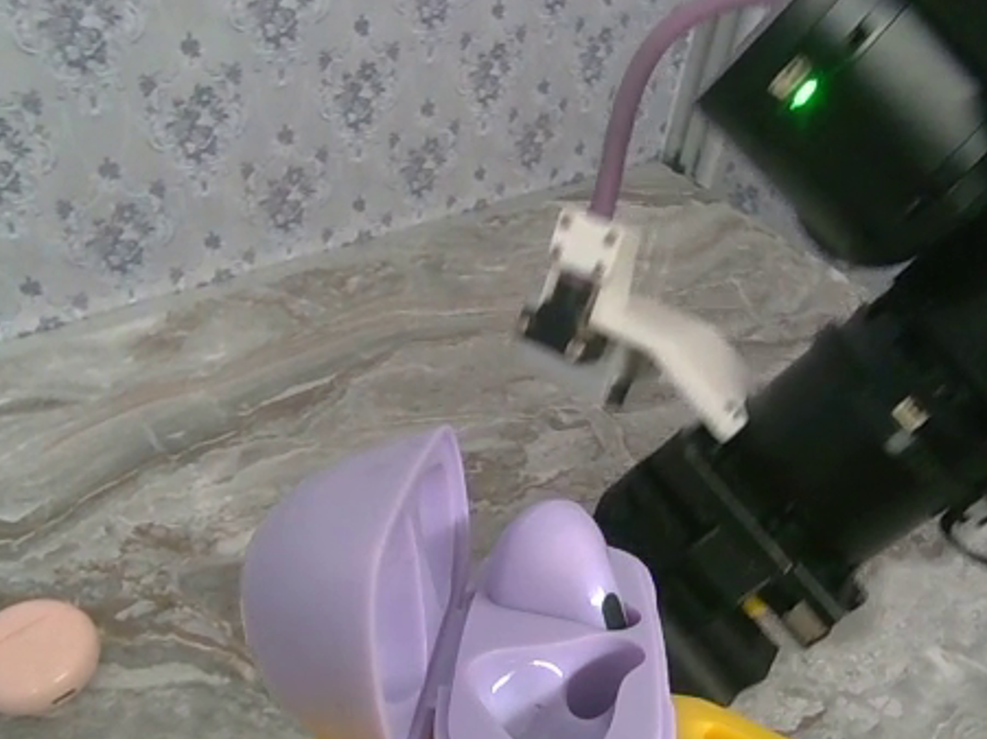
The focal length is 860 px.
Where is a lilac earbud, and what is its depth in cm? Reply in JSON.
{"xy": [548, 567], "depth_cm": 8.5}
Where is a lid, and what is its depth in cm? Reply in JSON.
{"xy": [357, 565], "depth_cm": 6.5}
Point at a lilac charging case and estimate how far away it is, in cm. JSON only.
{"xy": [397, 648], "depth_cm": 6.9}
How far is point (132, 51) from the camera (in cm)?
47.8
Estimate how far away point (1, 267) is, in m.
0.498
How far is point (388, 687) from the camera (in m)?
0.067
